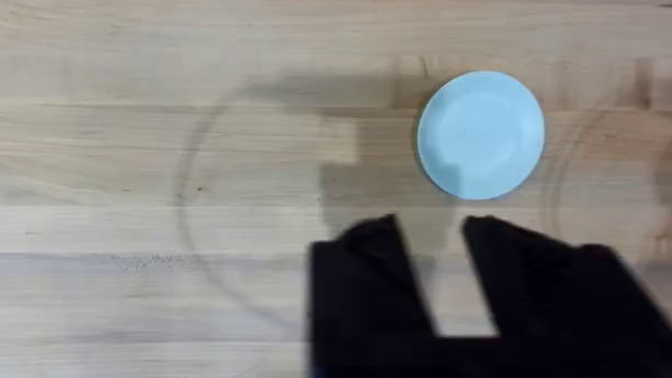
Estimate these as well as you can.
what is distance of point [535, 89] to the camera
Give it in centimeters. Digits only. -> 36.3
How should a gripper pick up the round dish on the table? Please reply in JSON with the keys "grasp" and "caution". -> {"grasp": "pinch the rim with one finger on each side of the edge", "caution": "grip gently and keep it level so it doesn't slip or break"}
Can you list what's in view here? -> A light blue plate sits on a wooden surface, with the dark fingers of a gripper at the bottom edge.
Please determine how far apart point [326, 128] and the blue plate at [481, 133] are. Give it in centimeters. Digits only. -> 14.1
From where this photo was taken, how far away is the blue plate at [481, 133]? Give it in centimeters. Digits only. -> 36.4
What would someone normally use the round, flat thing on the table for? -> Serving or holding food
